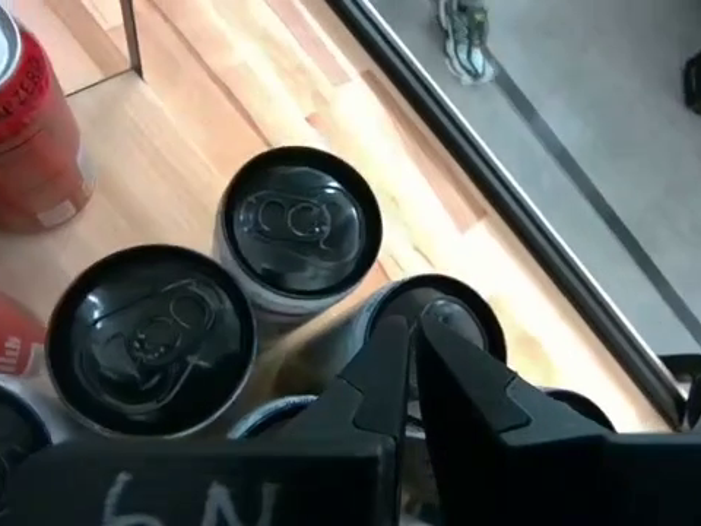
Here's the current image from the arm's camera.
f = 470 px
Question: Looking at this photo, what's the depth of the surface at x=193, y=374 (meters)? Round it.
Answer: 0.14 meters

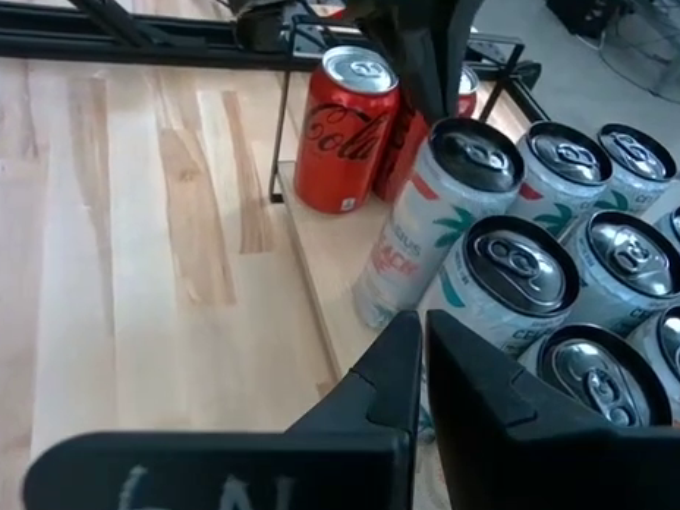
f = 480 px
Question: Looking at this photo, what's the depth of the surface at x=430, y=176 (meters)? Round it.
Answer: 0.24 meters

